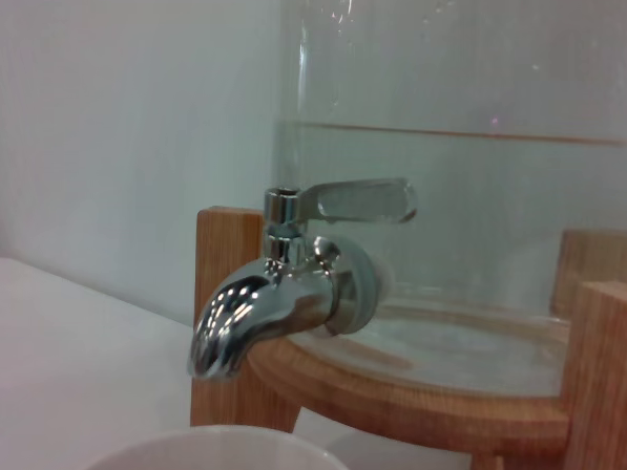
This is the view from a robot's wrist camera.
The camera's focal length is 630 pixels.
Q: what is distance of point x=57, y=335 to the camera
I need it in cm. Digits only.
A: 54.2
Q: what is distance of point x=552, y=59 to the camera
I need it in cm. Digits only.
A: 19.4
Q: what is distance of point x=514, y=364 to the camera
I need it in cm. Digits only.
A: 20.8
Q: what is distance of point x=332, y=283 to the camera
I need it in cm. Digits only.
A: 19.7
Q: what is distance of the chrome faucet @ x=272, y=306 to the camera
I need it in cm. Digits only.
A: 19.0
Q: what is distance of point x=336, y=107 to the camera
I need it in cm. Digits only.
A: 20.4
